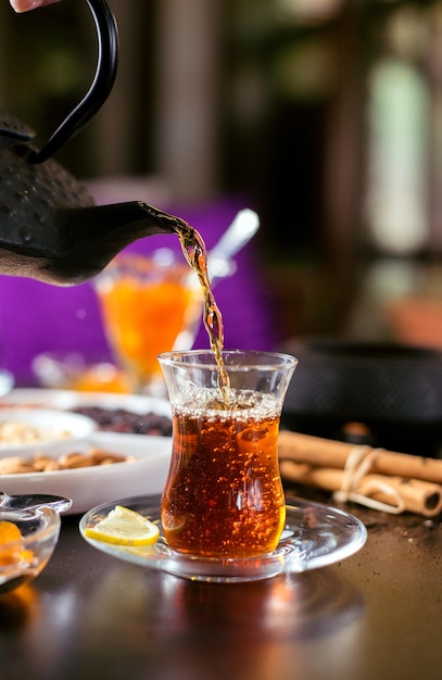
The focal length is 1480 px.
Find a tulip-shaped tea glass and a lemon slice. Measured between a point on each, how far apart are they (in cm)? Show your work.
Tulip-shaped tea glass: pixel (224, 452), depth ≈ 64.8 cm
Lemon slice: pixel (124, 528), depth ≈ 64.2 cm
Offset in the image plane ≈ 5.4 cm
Depth offset = 64.8 - 64.2 = 0.6 cm
Straight-line distance = sqrt(offset in the image plane^2 + depth offset^2) = sqrt(5.4^2 + 0.6^2) = 5.4 cm
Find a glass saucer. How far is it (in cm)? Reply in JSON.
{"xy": [290, 555], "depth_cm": 63.5}
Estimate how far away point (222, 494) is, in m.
0.644
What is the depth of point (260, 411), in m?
0.651
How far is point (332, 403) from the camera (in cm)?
91.5
